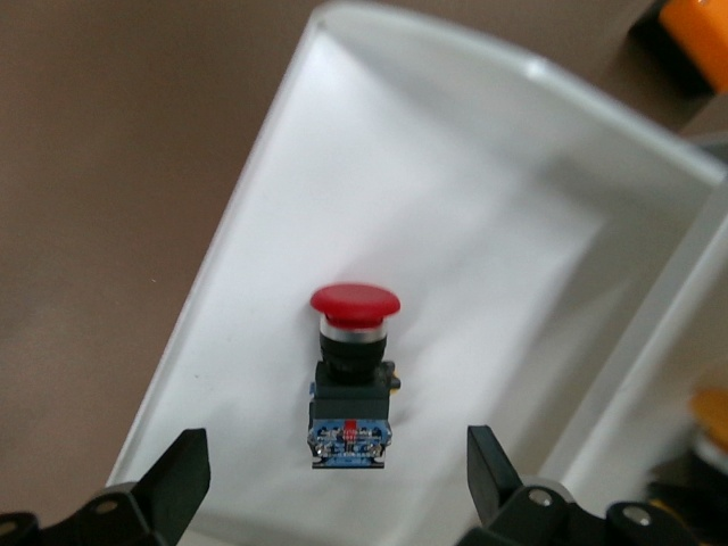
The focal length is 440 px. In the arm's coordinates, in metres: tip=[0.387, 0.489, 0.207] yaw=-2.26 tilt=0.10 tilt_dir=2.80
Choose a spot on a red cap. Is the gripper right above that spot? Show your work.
Red cap: at (353, 306)
Going straight down, the gripper lands at: (339, 377)
Offset right in the image ≈ 0.007 m
Offset up in the image ≈ 0.037 m
Image right, in the arm's axes = (cos(yaw), sin(yaw)) = (cos(-2.26), sin(-2.26)) = (-0.636, -0.772)
Image up, in the arm's axes = (-sin(yaw), cos(yaw)) = (0.772, -0.636)
Move = offset right × image right + offset up × image up = 0.007 × (-0.636, -0.772) + 0.037 × (0.772, -0.636) = (0.024, -0.029) m
Target = tip + move = (0.387, 0.489) + (0.024, -0.029) = (0.411, 0.460) m
Distance to move = √(0.024² + (-0.029)²) = 0.038 m
Lined up (within 0.02 m)? 0.038 ≥ 0.02, so no
